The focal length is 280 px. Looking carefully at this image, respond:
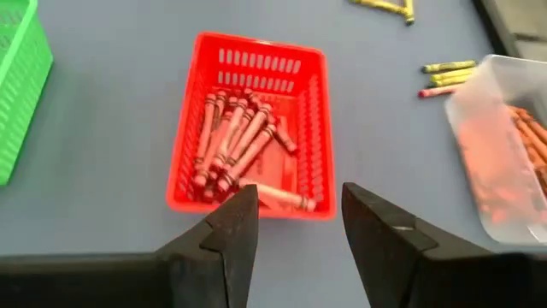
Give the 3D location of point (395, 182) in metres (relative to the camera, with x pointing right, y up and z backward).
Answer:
(0.122, -0.029, -0.278)

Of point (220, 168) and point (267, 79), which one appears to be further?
point (267, 79)

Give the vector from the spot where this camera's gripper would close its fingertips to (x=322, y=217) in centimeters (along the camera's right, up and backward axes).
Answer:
(2.3, -2.5, -8.1)

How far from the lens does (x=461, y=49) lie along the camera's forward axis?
1.258ft

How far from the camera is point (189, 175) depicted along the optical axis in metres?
0.209

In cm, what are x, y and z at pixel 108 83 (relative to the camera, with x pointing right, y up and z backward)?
(-15.7, 6.7, -26.2)

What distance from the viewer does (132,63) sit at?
0.903 feet

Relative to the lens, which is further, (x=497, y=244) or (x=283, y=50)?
(x=497, y=244)

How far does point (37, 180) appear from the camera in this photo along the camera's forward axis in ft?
0.710

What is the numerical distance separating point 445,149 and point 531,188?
86mm

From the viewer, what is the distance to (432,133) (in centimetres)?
31.4

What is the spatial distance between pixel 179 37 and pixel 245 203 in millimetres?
273

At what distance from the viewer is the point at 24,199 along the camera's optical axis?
0.686 feet

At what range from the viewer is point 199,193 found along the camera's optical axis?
0.220 metres

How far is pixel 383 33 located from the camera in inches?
14.43

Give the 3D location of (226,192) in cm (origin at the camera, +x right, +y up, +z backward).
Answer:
(-3.8, -3.2, -22.4)

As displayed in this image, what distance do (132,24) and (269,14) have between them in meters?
0.158

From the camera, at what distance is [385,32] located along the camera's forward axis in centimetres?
36.8

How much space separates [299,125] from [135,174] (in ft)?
0.498

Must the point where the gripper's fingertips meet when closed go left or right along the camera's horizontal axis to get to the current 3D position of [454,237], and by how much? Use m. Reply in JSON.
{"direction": "right", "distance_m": 0.031}

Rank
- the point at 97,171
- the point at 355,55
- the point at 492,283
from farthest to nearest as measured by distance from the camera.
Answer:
the point at 355,55 > the point at 97,171 > the point at 492,283

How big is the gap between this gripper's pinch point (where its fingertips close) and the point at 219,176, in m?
0.126

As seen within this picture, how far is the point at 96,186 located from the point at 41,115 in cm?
8.3

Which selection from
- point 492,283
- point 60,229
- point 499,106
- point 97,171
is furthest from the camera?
point 499,106

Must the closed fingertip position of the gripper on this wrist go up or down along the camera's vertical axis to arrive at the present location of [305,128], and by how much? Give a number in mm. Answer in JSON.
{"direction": "up", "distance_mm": 41}

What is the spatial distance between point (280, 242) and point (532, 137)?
1.008 feet

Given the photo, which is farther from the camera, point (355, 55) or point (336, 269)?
point (355, 55)
